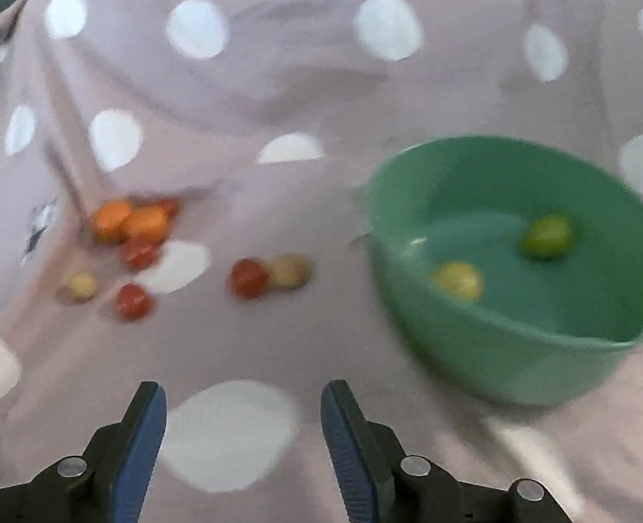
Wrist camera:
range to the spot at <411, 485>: 7.0 centimetres.
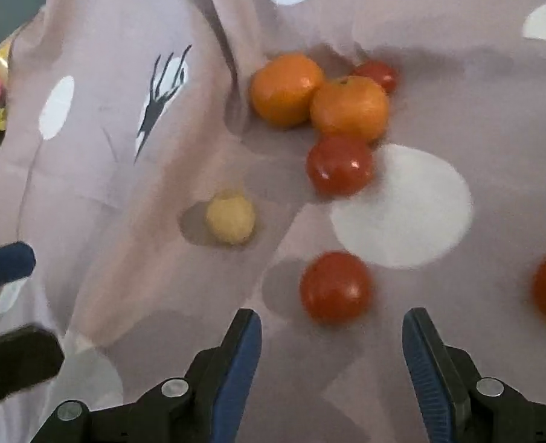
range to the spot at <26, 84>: 35.1 centimetres.
